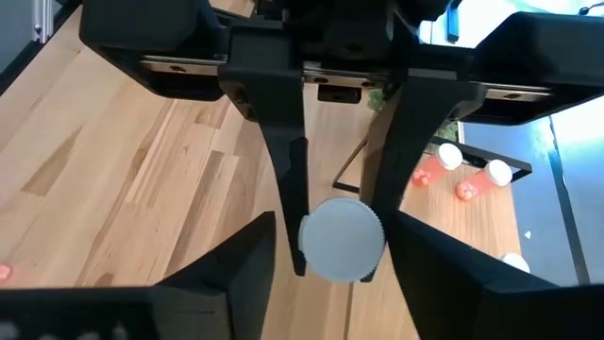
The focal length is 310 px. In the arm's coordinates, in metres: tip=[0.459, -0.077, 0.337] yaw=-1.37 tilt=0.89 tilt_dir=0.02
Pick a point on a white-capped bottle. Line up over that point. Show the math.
White-capped bottle: at (342, 240)
Where the gripper would land: (337, 222)
Gap right in the picture ≈ 0.001 m
Gap up in the picture ≈ -0.007 m
Picture right, in the arm's axes = (cos(yaw), sin(yaw)) = (cos(-1.37), sin(-1.37)) = (0.199, -0.980)
Picture up, in the arm's axes = (-sin(yaw), cos(yaw)) = (0.980, 0.199)
Move = gap right × picture right + gap up × picture up = 0.001 × (0.199, -0.980) + (-0.007) × (0.980, 0.199) = (-0.007, -0.002) m
Target = tip + move = (0.459, -0.077) + (-0.007, -0.002) = (0.452, -0.079) m
Distance to move = √((-0.007)² + (-0.002)²) = 0.007 m
Already lined up (within 0.02 m)? 0.007 < 0.02, so yes
